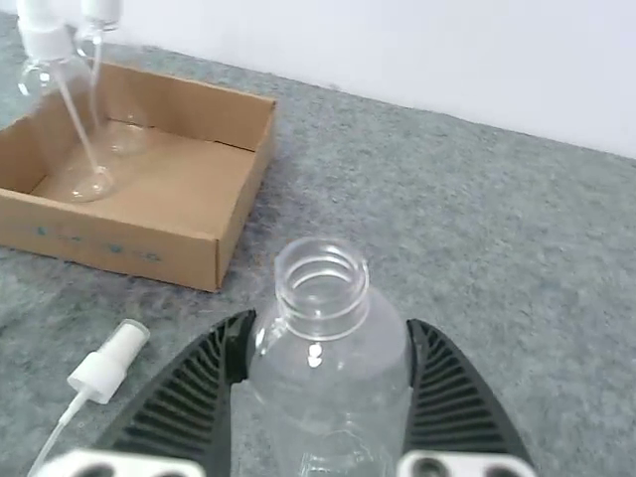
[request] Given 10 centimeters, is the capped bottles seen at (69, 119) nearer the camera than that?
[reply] no
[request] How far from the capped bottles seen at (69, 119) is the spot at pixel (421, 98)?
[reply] approximately 36.2 centimeters
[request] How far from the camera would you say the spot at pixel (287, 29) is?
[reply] approximately 47.6 centimeters
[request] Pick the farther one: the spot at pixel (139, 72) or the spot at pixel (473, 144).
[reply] the spot at pixel (473, 144)
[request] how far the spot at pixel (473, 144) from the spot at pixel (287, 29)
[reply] approximately 23.3 centimeters
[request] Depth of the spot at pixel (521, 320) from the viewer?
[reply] approximately 33.7 centimeters
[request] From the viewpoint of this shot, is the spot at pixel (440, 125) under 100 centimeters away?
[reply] yes
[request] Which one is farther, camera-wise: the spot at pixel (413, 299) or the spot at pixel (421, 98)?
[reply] the spot at pixel (421, 98)
